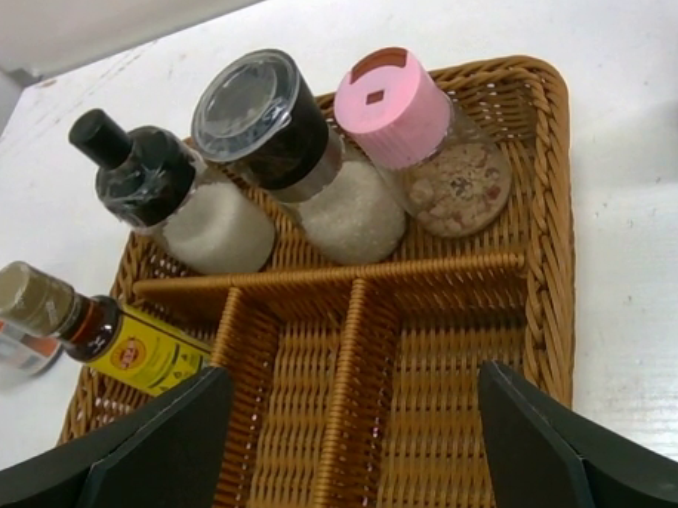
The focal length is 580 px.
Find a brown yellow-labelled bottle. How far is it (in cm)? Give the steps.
Location: (122, 341)
Edges: (80, 360), (111, 298)
Size in pixels = sqrt((111 - 80)^2 + (360 - 298)^2) = 69 px
Real size: about 3.5 cm
Distance = focal length * real size / size in pixels = 580 * 3.5 / 69 = 29.4 cm
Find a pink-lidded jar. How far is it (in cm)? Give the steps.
Location: (450, 169)
Edges: (352, 69), (492, 220)
Size in pixels = sqrt((492 - 352)^2 + (220 - 69)^2) = 206 px
Real size: about 11.3 cm
Distance = focal length * real size / size in pixels = 580 * 11.3 / 206 = 31.8 cm
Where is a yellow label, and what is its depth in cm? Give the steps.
Location: (151, 356)
Edges: (135, 387), (166, 325)
Size in pixels = sqrt((166 - 135)^2 + (387 - 325)^2) = 69 px
Real size: about 3.8 cm
Distance = focal length * real size / size in pixels = 580 * 3.8 / 69 = 31.9 cm
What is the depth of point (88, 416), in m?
0.355
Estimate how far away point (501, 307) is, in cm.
31.0
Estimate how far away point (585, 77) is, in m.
0.366
